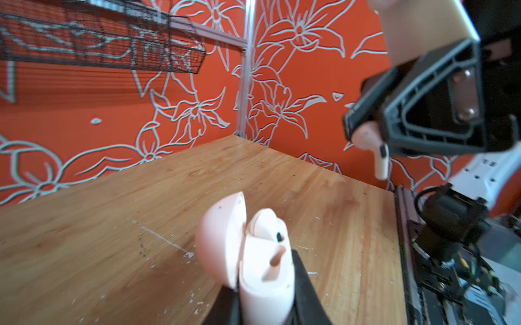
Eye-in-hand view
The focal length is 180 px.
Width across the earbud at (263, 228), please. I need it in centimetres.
1.4cm
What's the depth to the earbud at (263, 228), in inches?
3.2in
